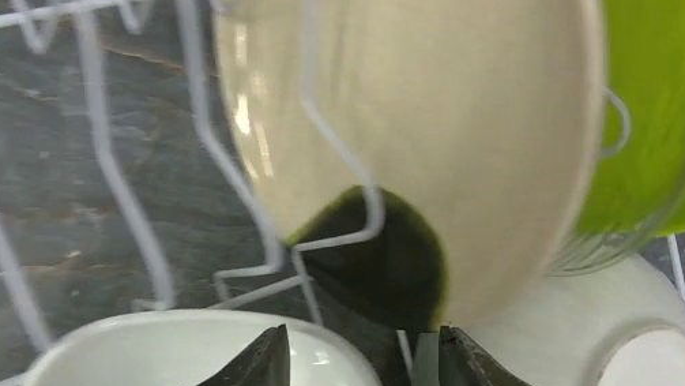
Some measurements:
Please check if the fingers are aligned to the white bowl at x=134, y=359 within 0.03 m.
no

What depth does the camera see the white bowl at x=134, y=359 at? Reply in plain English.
The range from the camera to the white bowl at x=134, y=359 is 0.163 m.

